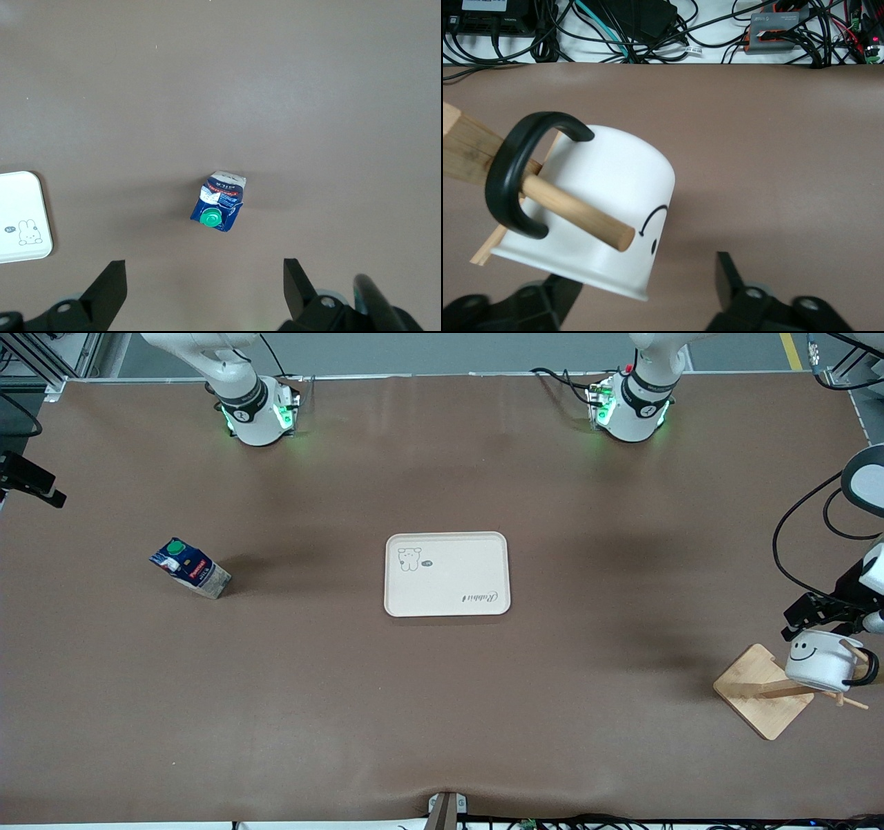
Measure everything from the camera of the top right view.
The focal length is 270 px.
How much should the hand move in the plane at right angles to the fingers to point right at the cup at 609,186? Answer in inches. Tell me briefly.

Move the gripper 0.7 inches left and 2.2 inches up.

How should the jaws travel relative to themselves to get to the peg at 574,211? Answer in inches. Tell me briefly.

Travel 1.0 inches left, 2.0 inches up and 2.2 inches back.

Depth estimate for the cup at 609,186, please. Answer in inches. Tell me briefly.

Close to 5.4 inches.

